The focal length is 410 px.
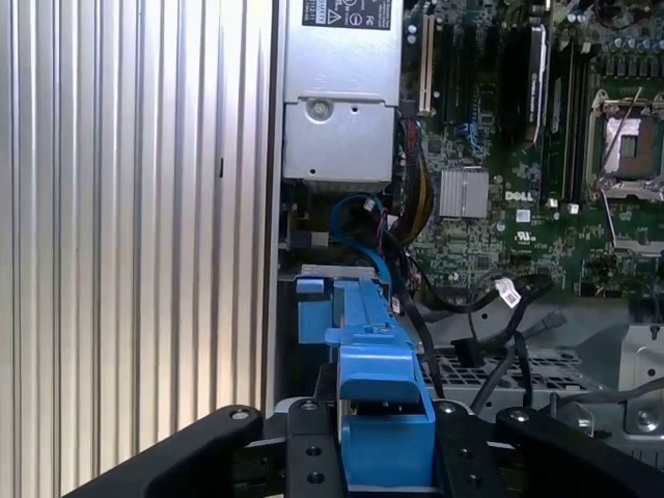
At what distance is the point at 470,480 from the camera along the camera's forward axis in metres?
0.083

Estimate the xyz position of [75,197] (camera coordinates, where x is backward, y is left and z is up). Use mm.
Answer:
(-404, 256, 56)

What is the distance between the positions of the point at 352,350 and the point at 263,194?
1.026ft

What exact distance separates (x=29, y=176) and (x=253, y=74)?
245 millimetres

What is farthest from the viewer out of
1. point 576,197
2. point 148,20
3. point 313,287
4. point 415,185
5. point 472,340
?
point 148,20

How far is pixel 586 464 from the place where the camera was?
0.290 feet

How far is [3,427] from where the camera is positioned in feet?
1.370

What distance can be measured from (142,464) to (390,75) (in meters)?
0.220

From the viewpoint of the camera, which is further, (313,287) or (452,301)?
(452,301)

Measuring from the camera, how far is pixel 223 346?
0.414m

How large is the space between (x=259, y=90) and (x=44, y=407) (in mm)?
389

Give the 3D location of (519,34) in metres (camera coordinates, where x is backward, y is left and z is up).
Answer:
(-0.334, -0.153, 0.181)

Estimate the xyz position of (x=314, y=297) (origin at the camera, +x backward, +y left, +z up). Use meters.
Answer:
(-0.250, 0.011, -0.026)

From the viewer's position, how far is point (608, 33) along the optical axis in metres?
0.368

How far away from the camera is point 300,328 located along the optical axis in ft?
0.825

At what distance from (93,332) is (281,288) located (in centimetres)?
27.2

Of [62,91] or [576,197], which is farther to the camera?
[62,91]

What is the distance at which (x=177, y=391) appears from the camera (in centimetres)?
41.6

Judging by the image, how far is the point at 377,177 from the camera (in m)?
0.236

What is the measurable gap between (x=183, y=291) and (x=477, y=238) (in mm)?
292

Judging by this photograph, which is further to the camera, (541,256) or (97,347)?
(97,347)

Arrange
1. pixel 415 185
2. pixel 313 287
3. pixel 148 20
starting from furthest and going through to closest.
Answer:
pixel 148 20 > pixel 415 185 > pixel 313 287

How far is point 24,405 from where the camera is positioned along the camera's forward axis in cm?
41.6
